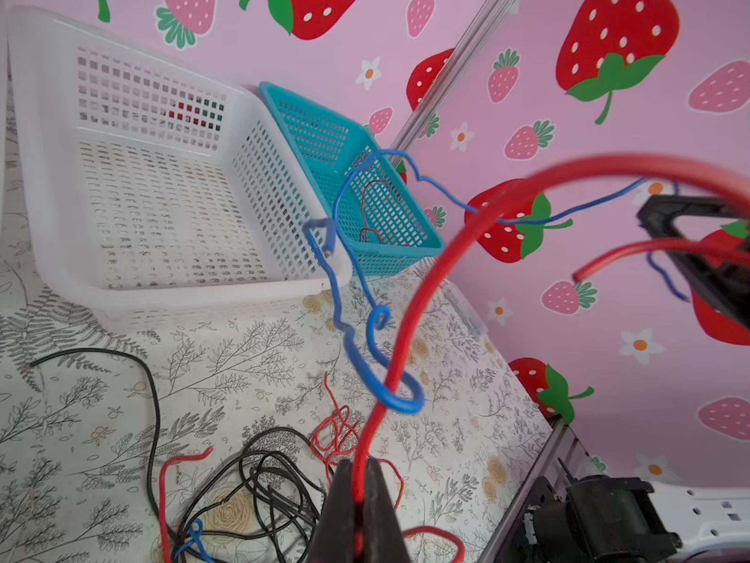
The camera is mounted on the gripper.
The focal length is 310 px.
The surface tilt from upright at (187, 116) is 14 deg.
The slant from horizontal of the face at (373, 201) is 76 deg.
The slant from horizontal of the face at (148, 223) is 1 deg.
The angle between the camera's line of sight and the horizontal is 34 deg.
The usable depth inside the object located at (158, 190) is 4.1 inches.
